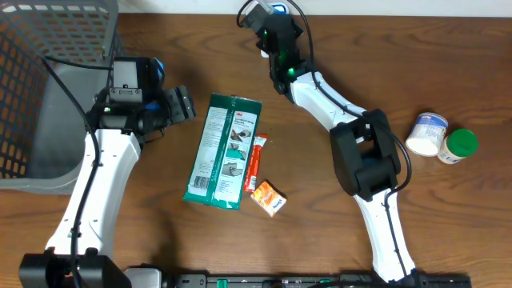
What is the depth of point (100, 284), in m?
0.394
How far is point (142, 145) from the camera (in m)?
0.556
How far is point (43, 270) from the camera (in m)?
0.392
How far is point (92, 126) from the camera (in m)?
0.513
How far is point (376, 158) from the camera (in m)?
0.600
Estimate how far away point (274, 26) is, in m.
0.730
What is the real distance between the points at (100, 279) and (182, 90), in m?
0.410
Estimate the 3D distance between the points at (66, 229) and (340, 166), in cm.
41.1
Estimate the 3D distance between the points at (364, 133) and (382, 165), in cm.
6.1
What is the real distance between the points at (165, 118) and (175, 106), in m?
0.033
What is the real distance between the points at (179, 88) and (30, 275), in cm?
42.0
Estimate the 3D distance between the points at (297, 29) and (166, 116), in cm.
37.8
